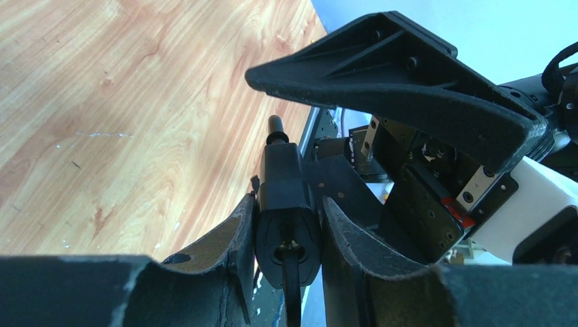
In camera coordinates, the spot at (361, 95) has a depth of 13 cm.
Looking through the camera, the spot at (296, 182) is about 12 cm away.
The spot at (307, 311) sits 48 cm from the camera.
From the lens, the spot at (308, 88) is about 13 cm away.
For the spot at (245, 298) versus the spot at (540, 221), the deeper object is the spot at (540, 221).
